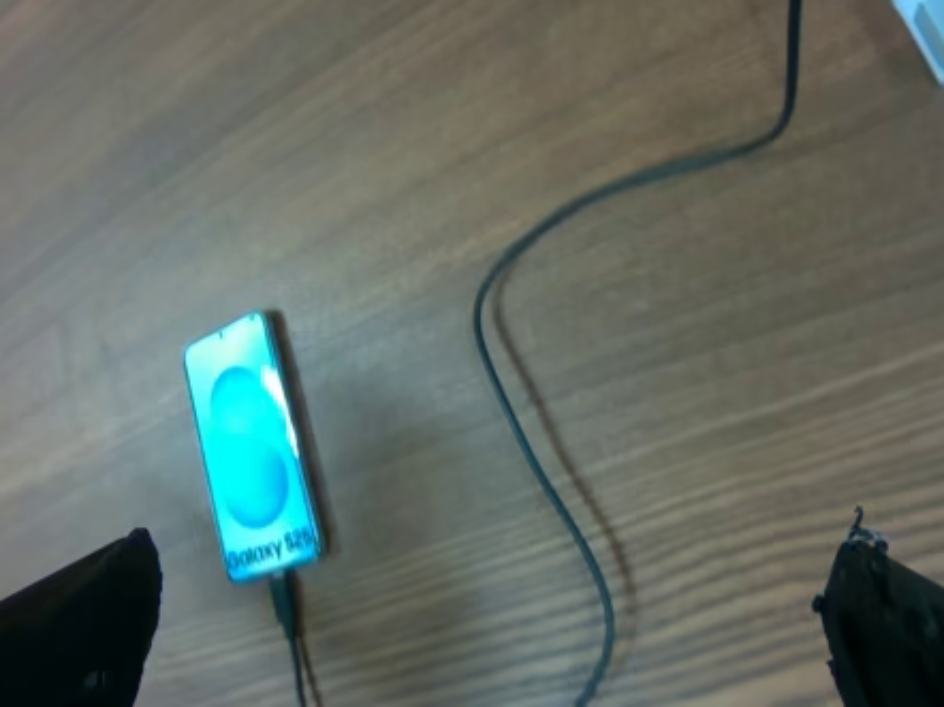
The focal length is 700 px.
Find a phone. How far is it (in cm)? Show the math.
Position in the image: (236, 372)
Opposite edges: (226, 327), (276, 571)
Apparent size = sqrt((276 - 226)^2 + (571 - 327)^2) = 249 px
True size ≈ 14.4 cm
Distance = focal length * true size / apparent size = 700 * 14.4 / 249 = 40.5 cm
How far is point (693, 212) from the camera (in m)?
0.318
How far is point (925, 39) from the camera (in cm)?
28.0
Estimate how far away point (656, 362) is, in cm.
31.6
